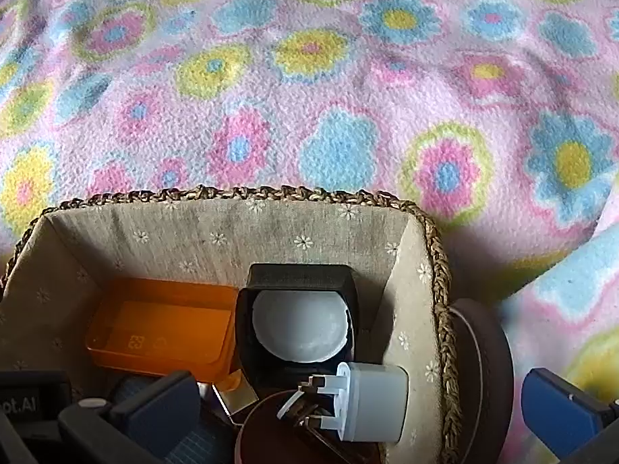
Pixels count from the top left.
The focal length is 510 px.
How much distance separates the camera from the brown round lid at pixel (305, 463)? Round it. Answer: 0.24 meters
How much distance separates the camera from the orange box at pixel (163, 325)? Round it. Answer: 0.27 meters
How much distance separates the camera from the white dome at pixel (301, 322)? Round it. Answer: 0.27 meters
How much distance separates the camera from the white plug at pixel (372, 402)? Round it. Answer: 0.22 meters
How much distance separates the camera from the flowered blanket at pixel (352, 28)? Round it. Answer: 0.33 meters
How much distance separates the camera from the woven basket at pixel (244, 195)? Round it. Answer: 0.25 meters
